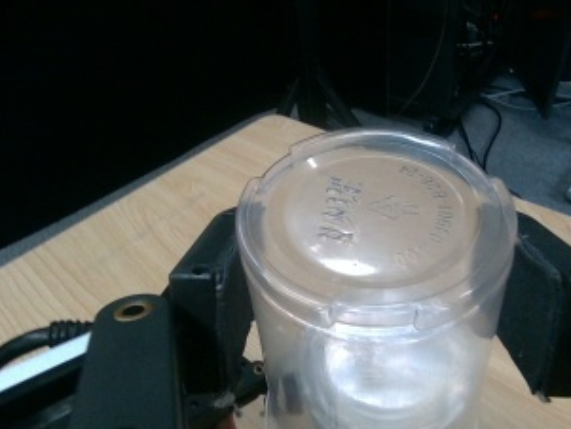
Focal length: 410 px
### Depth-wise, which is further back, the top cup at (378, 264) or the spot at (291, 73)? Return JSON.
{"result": "spot at (291, 73)"}

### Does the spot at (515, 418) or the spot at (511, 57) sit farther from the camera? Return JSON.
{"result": "spot at (511, 57)"}

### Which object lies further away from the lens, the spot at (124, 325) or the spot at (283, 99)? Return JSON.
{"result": "spot at (283, 99)"}

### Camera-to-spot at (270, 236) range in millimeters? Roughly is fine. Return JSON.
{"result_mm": 79}

